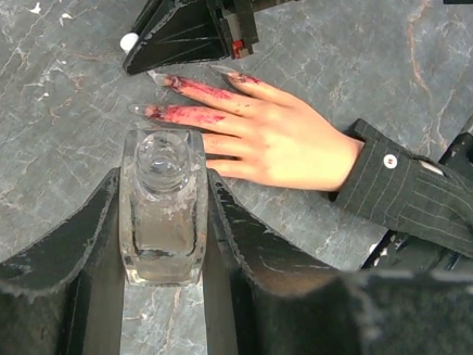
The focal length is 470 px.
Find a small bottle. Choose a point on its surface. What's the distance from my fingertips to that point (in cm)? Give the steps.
Where the fingertips would meet: at (165, 178), depth ≈ 14.9 cm
Small bottle: at (162, 175), depth ≈ 11.7 cm
Ahead = object depth − fingertip depth = 11.7 − 14.9 = -3.2 cm
Right of the fingertips ≈ 0.0 cm
Down from the fingertips ≈ -0.5 cm
Straight-line distance = √(ahead² + right² + down²) = √((-3.2)² + 0.0² + (-0.5)²) = 3.2 cm
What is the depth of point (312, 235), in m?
0.40
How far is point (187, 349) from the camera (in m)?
0.35
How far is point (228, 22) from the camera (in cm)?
31.1
